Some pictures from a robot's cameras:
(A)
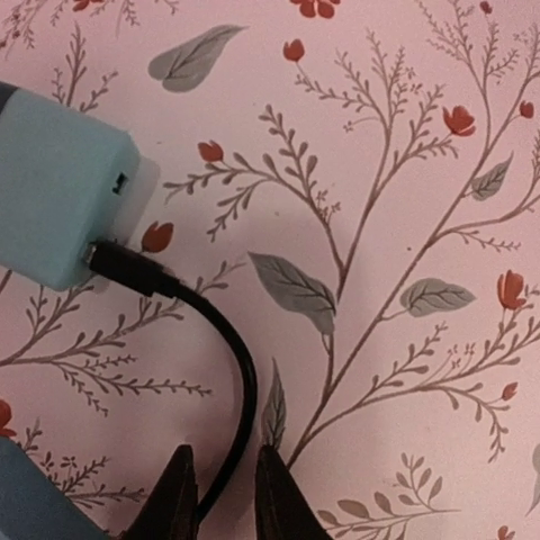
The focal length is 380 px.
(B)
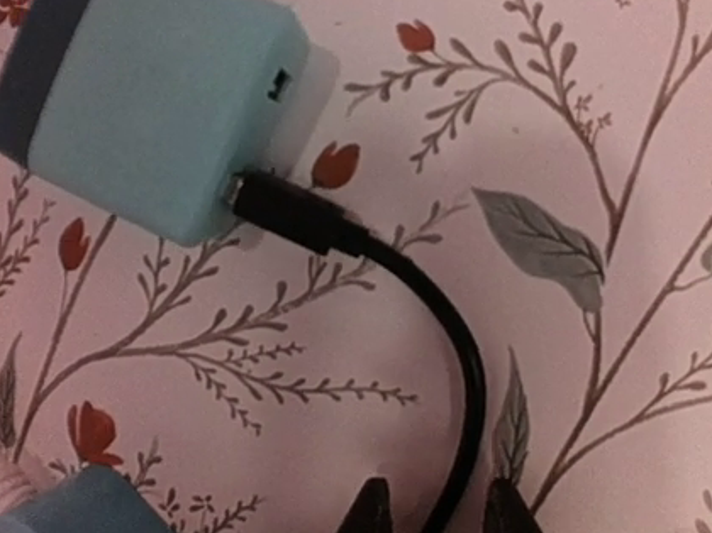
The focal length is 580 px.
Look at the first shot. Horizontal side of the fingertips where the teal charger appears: left
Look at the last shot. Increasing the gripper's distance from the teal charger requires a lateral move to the right.
